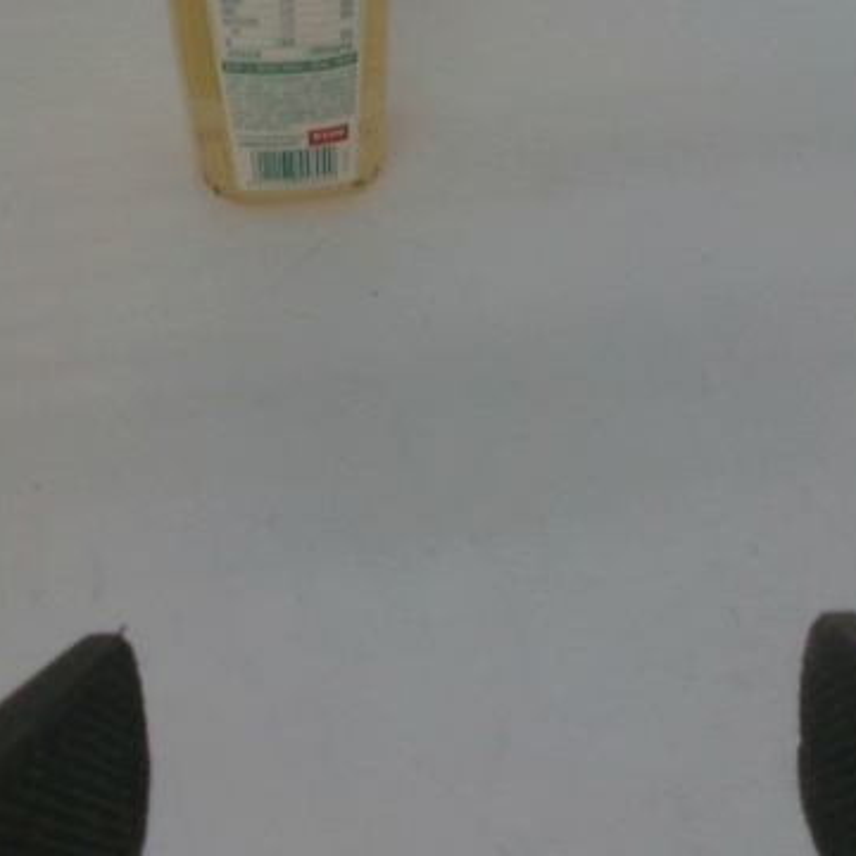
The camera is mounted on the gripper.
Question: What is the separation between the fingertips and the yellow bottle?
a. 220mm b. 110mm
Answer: a

